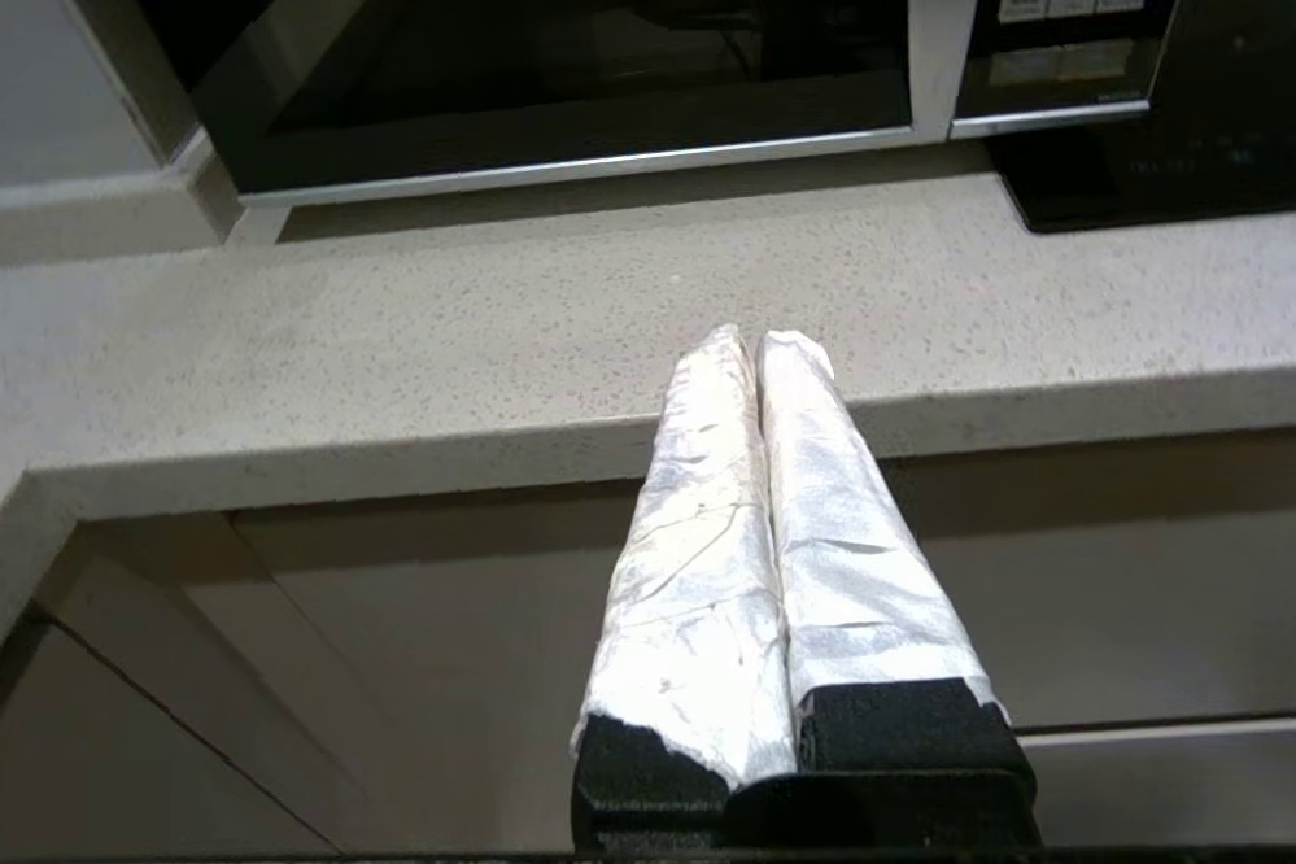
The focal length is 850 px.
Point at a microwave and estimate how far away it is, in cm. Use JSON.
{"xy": [440, 61], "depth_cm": 41.2}
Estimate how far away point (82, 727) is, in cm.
43.7
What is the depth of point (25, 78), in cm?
44.7
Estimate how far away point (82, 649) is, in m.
0.440
